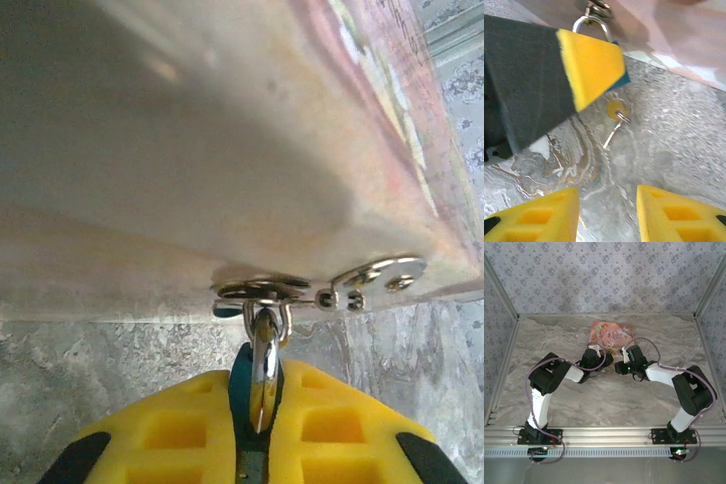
Query: Work out which of the padlock at x=243, y=375 and pixel x=467, y=384 is closer to the camera.
Result: padlock at x=243, y=375
Query: Tell me by how much pixel x=455, y=402 is farther from the camera than pixel x=102, y=321. Use inches. Digits only.
Result: 11.2
Query: What is the depth separation between pixel x=286, y=439 and pixel x=58, y=420, the farther of the two? Use inches. Digits only.
Result: 1.2
Query: Can you tell how far pixel x=298, y=377 is from the camera? Use inches. Digits only.
Result: 3.3
